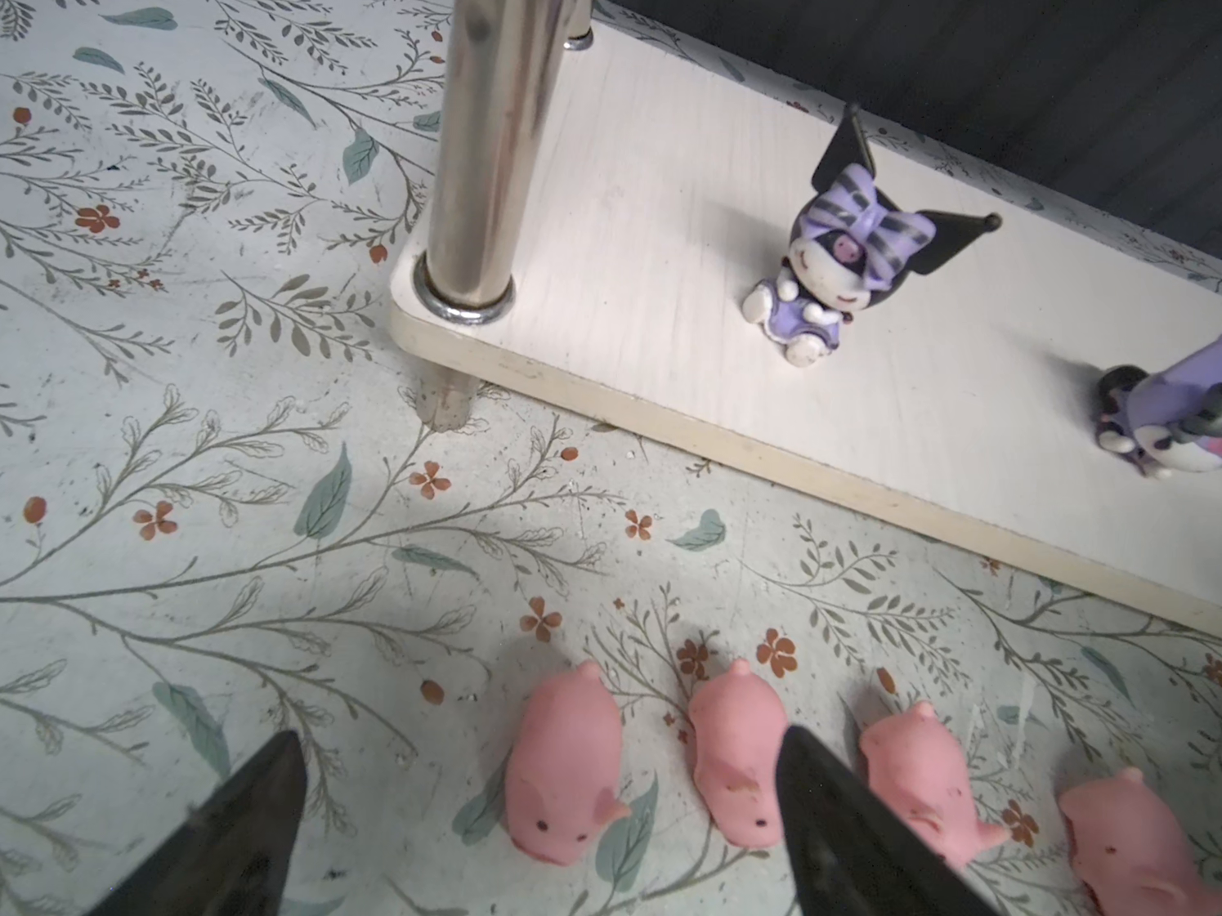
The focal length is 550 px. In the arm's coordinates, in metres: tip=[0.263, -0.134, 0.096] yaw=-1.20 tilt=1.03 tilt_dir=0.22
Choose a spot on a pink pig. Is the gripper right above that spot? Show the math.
Pink pig: pixel (1136, 869)
Spot straight below the gripper: (463, 782)
Offset right in the picture ≈ 0.225 m
Offset up in the picture ≈ -0.025 m
Picture right, in the arm's axes = (cos(yaw), sin(yaw)) = (cos(-1.20), sin(-1.20)) = (0.362, -0.932)
Picture up, in the arm's axes = (-sin(yaw), cos(yaw)) = (0.932, 0.362)
Move = offset right × picture right + offset up × picture up = 0.225 × (0.362, -0.932) + (-0.025) × (0.932, 0.362) = (0.058, -0.219) m
Goal = tip + move = (0.263, -0.134) + (0.058, -0.219) = (0.321, -0.353) m
Distance to move = √(0.058² + (-0.219)²) = 0.227 m
Lined up (within 0.02 m)? 0.227 ≥ 0.02, so no
